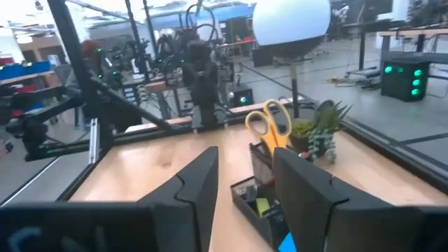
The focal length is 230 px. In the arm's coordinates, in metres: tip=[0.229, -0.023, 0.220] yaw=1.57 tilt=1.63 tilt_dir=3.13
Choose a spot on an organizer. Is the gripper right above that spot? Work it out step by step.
Organizer: at (261, 199)
Going straight down, the gripper lands: below the picture
Error right in the picture ≈ 0.028 m
Error up in the picture ≈ 0.238 m
Picture right, in the arm's axes = (cos(yaw), sin(yaw)) = (cos(1.57), sin(1.57)) = (0.001, 1.000)
Picture up, in the arm's axes = (-sin(yaw), cos(yaw)) = (-1.000, 0.001)
Move = error right · picture right + error up · picture up = 0.028 · (0.001, 1.000) + 0.238 · (-1.000, 0.001) = (-0.238, 0.028) m
Goal = tip + move = (0.229, -0.023) + (-0.238, 0.028) = (-0.009, 0.005) m
Distance to move = √((-0.238)² + 0.028²) = 0.240 m
Lined up (within 0.02 m)? 0.240 ≥ 0.02, so no
